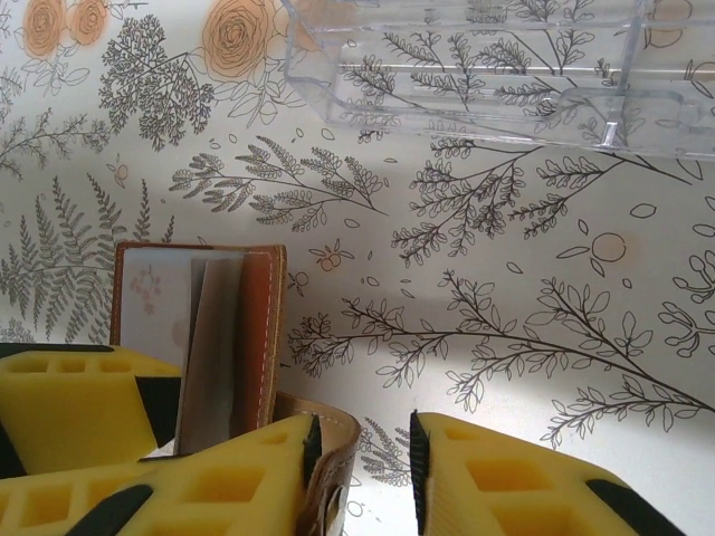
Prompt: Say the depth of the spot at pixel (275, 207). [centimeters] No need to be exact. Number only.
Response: 18

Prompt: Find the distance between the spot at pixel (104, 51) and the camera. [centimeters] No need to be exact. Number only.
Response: 23

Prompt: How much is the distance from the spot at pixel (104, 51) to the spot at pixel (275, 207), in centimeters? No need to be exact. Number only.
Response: 14

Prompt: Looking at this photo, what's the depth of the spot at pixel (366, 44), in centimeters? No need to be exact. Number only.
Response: 16

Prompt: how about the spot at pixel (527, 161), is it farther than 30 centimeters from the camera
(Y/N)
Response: N.

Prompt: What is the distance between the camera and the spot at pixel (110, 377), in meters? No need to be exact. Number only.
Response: 0.14

